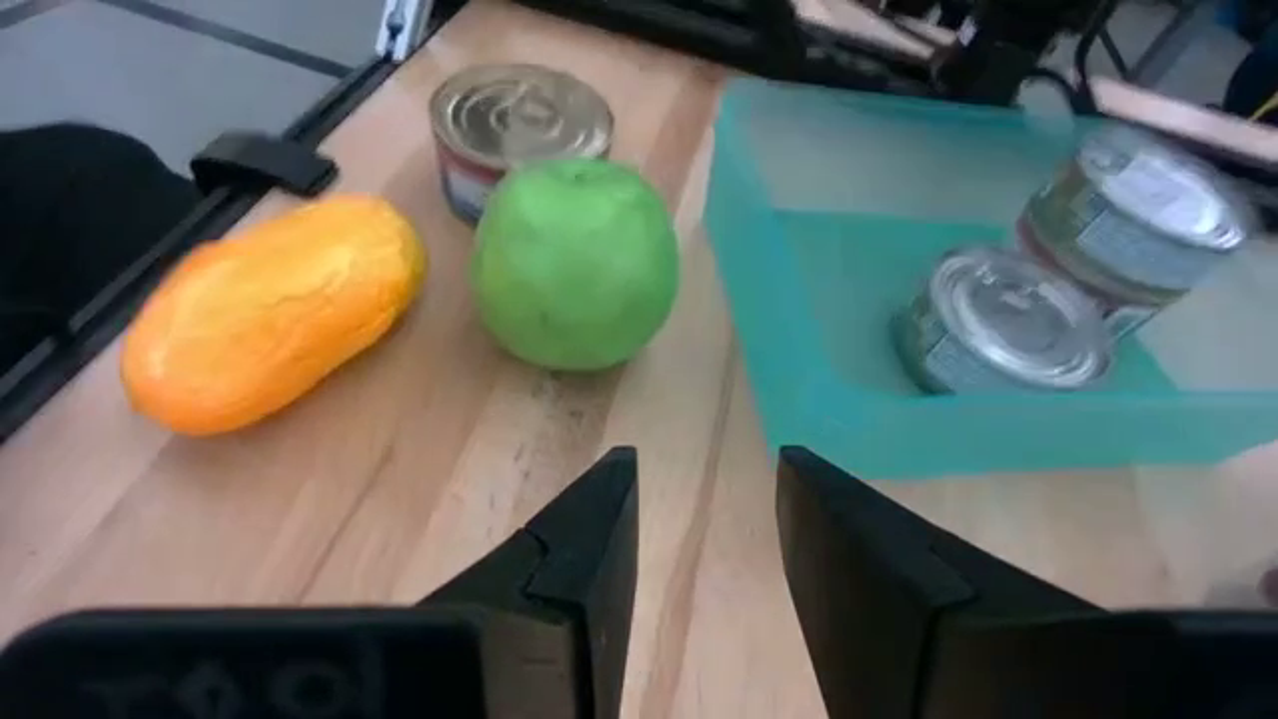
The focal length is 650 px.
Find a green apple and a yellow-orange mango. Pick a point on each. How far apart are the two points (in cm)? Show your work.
Green apple: at (580, 260), depth ≈ 22.2 cm
Yellow-orange mango: at (270, 310), depth ≈ 20.3 cm
Difference in the image plane ≈ 9.8 cm
Depth difference = 22.2 − 20.3 = 1.9 cm
Distance = √(difference in the image plane² + depth difference²) = √(9.8² + 1.9²) = 10.0 cm
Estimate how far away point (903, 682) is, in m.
0.063
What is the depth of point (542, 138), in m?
0.292
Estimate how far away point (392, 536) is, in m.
0.212
